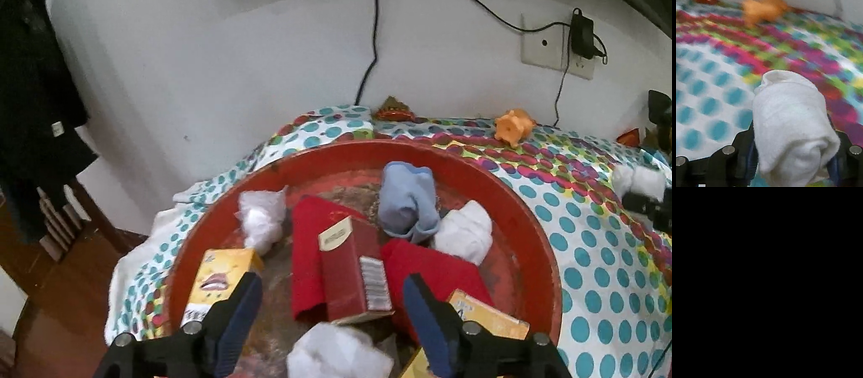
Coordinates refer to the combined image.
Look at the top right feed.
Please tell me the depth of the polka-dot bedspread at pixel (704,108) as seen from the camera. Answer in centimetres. 19.0 centimetres.
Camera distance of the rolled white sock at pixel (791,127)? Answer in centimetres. 7.7 centimetres.
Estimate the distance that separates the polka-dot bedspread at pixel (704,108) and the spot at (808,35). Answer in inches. 7.4 inches.
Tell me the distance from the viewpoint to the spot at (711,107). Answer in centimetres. 19.1 centimetres.
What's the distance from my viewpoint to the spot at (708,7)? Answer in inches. 13.4 inches.
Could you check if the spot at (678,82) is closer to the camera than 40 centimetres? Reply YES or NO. YES.
